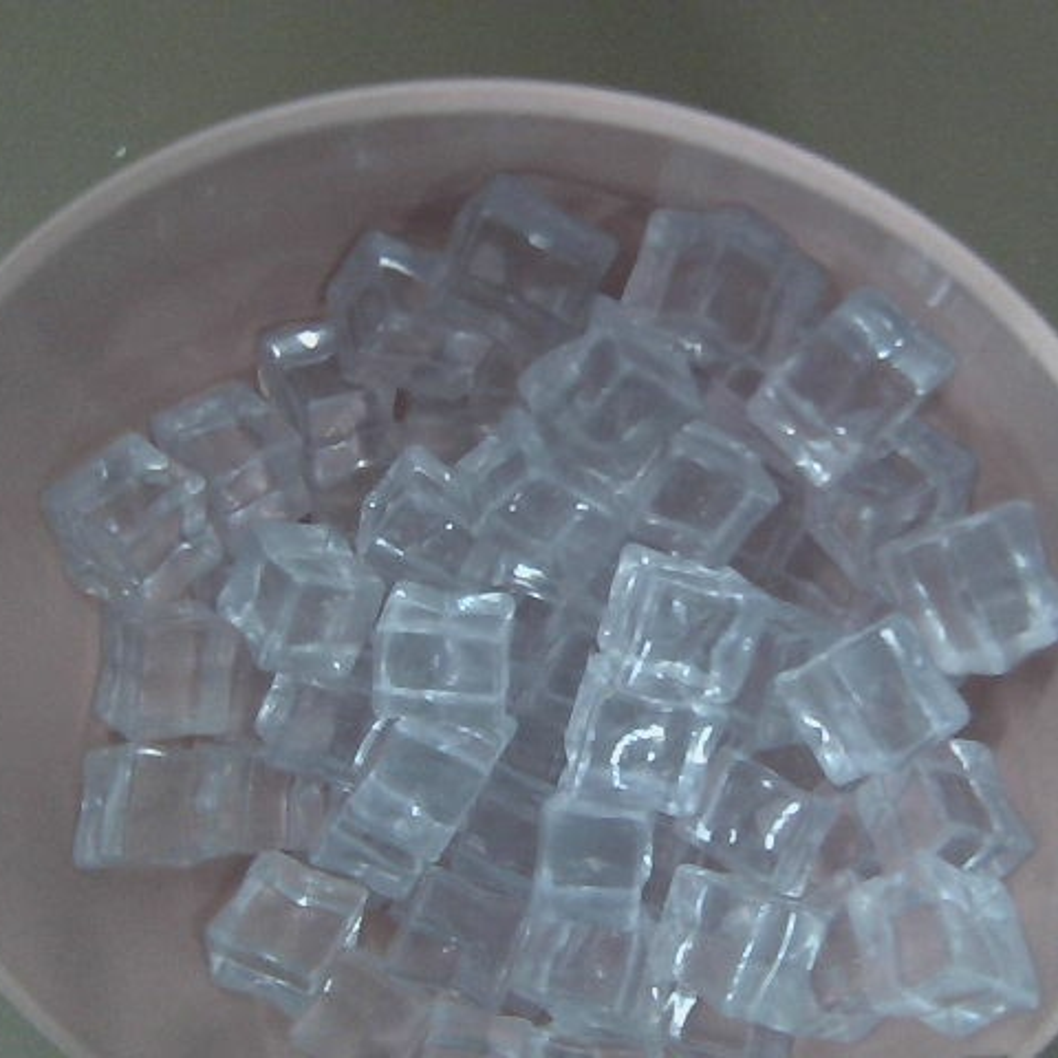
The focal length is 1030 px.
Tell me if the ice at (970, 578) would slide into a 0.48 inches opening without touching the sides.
Nope
